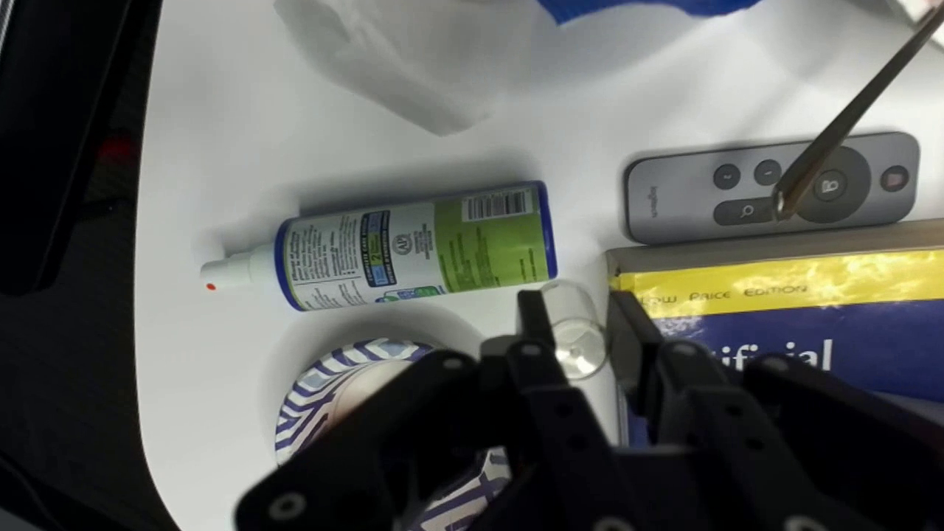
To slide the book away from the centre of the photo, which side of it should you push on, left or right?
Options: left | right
left
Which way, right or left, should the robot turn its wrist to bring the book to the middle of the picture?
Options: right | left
right
